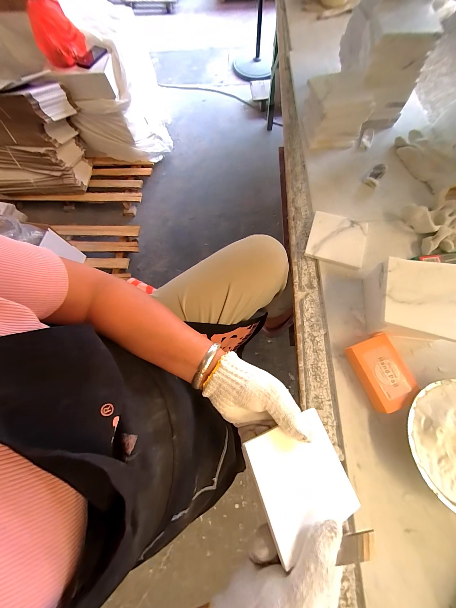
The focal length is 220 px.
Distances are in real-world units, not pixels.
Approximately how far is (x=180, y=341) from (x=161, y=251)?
1.263 meters

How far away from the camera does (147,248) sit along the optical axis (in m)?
1.437

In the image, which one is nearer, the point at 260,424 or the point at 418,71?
the point at 260,424

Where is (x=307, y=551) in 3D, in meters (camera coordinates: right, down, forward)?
(0.071, 0.217, 0.210)

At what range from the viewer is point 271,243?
40.4 centimetres

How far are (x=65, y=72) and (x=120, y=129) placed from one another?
313 millimetres

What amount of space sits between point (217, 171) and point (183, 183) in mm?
277

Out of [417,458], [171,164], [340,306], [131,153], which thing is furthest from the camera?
[171,164]

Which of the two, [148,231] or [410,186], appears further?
[148,231]

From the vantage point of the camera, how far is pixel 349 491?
0.254 m

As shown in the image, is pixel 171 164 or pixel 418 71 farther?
pixel 171 164

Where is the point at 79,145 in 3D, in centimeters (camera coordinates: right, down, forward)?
(-91.7, -99.2, 134.7)

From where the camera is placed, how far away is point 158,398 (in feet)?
1.013

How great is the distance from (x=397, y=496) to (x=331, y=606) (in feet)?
0.523

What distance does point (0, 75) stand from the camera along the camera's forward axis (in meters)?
1.259

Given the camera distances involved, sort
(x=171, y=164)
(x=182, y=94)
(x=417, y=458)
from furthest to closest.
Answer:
(x=182, y=94) → (x=171, y=164) → (x=417, y=458)

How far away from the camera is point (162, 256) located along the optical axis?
141.0cm

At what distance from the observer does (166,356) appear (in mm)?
297

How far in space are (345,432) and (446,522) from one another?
14.2 cm

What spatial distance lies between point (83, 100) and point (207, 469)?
1726mm

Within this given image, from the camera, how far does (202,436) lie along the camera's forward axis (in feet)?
1.321

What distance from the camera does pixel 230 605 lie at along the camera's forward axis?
21.3cm

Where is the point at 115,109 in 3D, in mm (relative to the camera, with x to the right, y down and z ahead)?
(-626, -1088, 1191)
